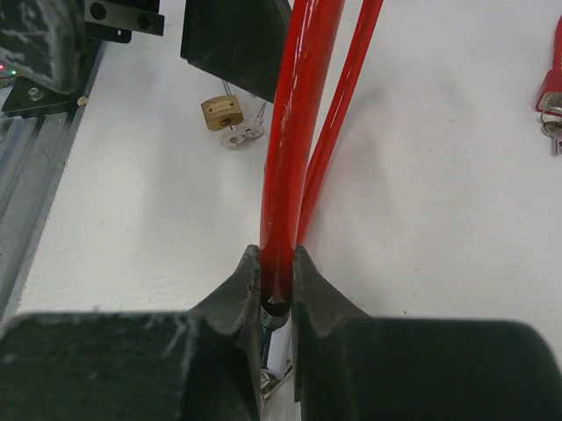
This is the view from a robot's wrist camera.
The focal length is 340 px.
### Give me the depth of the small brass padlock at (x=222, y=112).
0.264 meters

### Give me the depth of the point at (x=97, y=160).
0.272 meters

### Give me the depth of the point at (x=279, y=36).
0.123 meters

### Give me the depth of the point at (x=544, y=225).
0.201 meters

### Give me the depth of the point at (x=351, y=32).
0.336 meters

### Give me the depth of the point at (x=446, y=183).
0.225 meters

